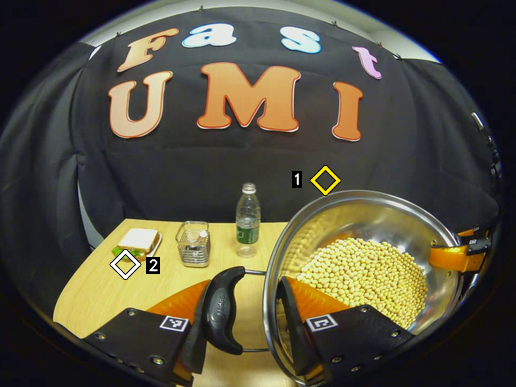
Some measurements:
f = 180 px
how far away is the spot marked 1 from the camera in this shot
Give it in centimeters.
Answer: 69 centimeters
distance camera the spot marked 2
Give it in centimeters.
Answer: 33 centimeters
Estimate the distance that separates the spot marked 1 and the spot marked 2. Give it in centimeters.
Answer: 80 centimeters
